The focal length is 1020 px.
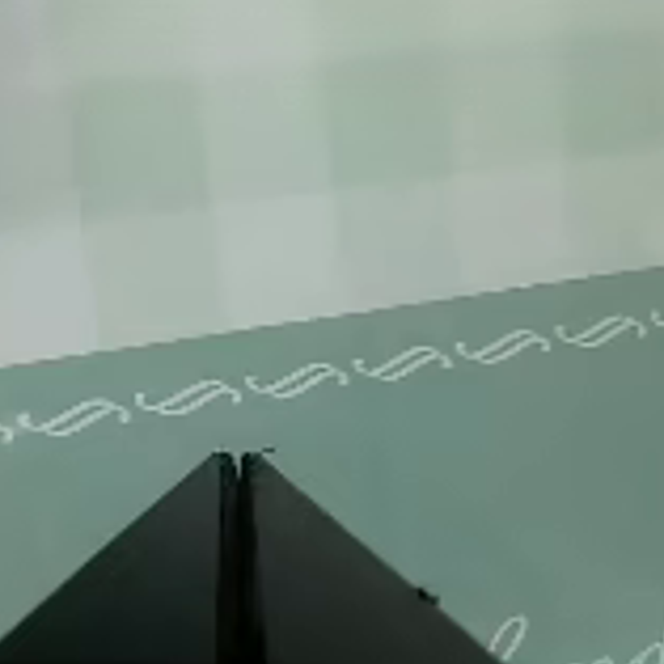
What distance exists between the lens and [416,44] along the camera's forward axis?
0.316 m

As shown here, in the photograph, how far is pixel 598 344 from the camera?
0.343 metres

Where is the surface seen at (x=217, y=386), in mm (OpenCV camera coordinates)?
(-35, 17, 308)

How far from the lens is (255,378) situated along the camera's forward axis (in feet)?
1.022

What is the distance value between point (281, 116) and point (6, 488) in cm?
13.8

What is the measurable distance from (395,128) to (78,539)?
0.158 meters

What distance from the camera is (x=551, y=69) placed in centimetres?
33.0

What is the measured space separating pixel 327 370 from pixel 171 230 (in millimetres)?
65

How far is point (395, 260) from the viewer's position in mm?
321

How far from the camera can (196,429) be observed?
1.010 feet

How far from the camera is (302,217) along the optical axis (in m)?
0.311

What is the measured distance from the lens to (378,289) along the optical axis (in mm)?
320

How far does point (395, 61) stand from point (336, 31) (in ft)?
0.068

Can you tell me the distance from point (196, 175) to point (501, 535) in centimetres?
15.4

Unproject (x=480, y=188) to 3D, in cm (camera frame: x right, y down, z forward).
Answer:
(4.7, -4.6, 32.6)

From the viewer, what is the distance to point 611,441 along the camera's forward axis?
13.69 inches

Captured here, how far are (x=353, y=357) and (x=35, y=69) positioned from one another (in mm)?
128

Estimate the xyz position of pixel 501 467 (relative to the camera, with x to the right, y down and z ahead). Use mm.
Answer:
(55, 44, 337)
